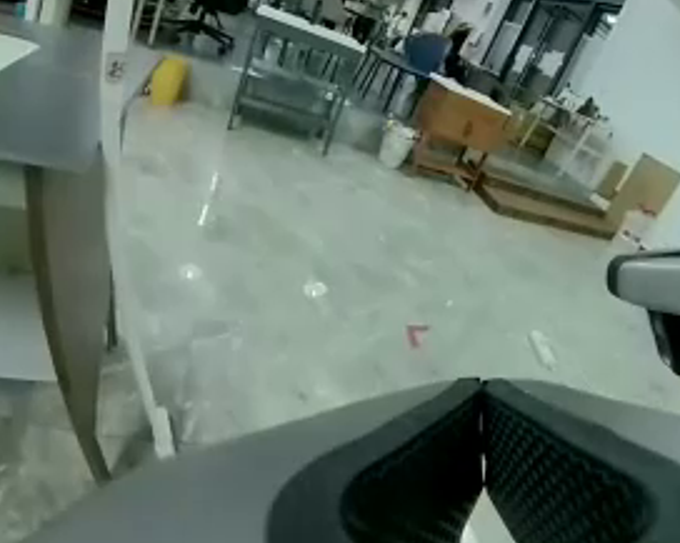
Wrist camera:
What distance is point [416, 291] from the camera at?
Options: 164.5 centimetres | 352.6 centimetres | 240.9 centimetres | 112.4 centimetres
164.5 centimetres
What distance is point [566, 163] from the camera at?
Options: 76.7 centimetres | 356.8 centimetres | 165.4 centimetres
356.8 centimetres
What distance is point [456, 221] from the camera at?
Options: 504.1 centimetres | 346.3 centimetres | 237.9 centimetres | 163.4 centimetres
237.9 centimetres
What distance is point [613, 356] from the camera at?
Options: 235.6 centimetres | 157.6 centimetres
157.6 centimetres
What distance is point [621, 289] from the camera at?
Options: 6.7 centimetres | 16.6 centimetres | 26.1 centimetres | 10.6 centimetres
16.6 centimetres
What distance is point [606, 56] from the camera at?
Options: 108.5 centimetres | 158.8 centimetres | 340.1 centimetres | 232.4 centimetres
340.1 centimetres
